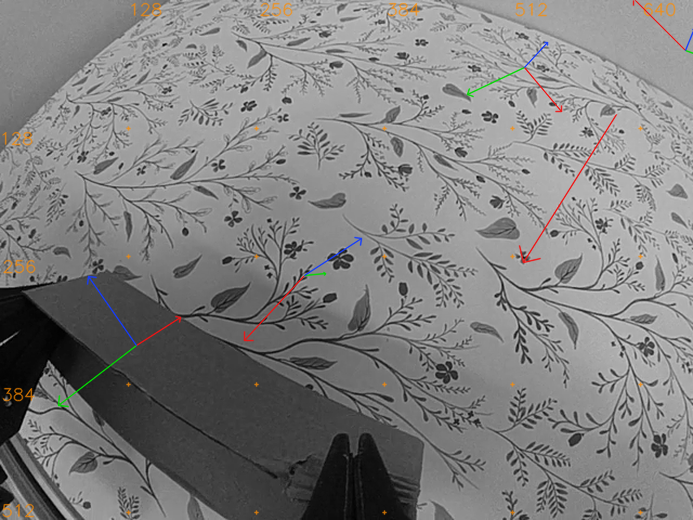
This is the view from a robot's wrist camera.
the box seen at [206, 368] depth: 125 mm
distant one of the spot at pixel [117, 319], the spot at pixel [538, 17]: the spot at pixel [538, 17]
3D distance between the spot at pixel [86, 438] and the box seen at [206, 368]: 191 mm
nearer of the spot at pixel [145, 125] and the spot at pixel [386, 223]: the spot at pixel [386, 223]
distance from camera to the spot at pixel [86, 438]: 206 mm
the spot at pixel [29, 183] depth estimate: 332 mm
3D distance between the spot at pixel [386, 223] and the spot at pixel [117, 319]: 191 mm
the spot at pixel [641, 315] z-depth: 220 mm
